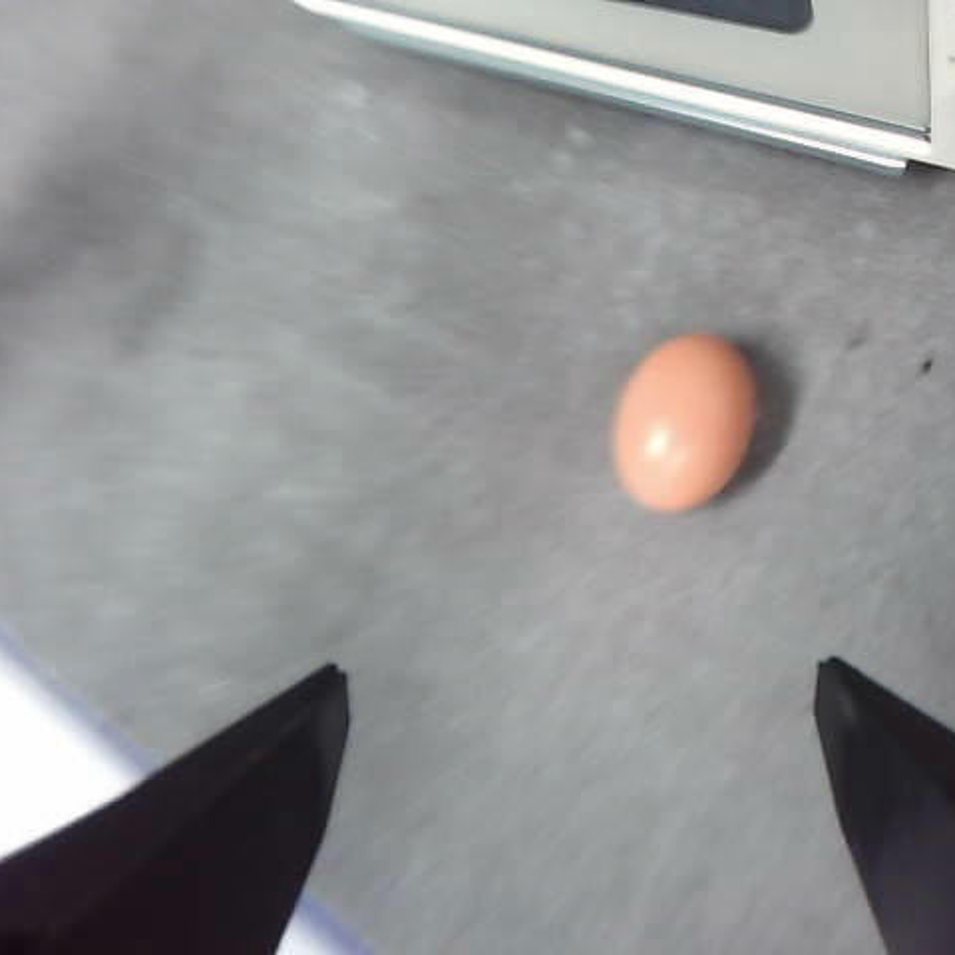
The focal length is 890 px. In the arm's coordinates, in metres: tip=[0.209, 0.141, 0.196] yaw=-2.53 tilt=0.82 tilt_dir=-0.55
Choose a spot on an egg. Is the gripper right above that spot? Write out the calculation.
Egg: at (685, 422)
Where the gripper would land: (802, 765)
Offset right in the picture ~ -0.020 m
Offset up in the picture ~ 0.098 m
Picture right, in the arm's axes = (cos(yaw), sin(yaw)) = (cos(-2.53), sin(-2.53)) = (-0.819, -0.574)
Picture up, in the arm's axes = (-sin(yaw), cos(yaw)) = (0.574, -0.819)
Move = offset right * picture right + offset up * picture up = -0.020 * (-0.819, -0.574) + 0.098 * (0.574, -0.819) = (0.073, -0.069) m
Target = tip + move = (0.209, 0.141) + (0.073, -0.069) = (0.282, 0.072) m
Distance to move = sqrt(0.073**2 + (-0.069)**2) = 0.100 m
Lined up (within 0.02 m)? 0.100 >= 0.02, so no
